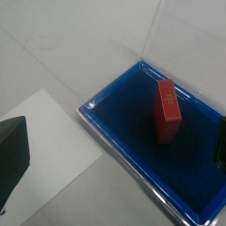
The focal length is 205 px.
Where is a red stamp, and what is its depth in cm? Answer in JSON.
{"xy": [166, 112], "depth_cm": 13.1}
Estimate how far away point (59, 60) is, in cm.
24.8
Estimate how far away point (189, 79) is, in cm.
21.1
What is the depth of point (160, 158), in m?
0.158
